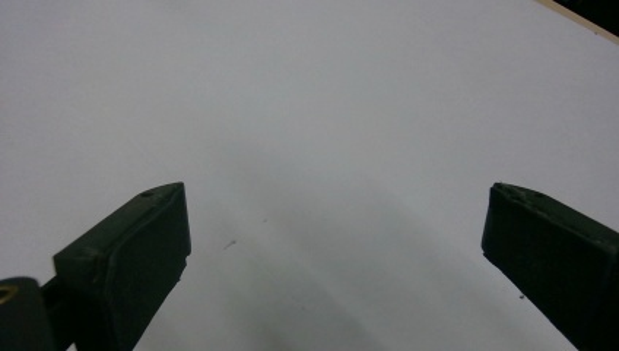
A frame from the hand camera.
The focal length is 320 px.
### Give the depth of the surface at (200, 160) relative to the camera. I need it in cm.
16.2

### i need the depth for the surface at (371, 274)
I need it in cm.
14.8

### Is it the surface at (340, 202) or the surface at (219, 262) that's farther from the camera?
surface at (340, 202)

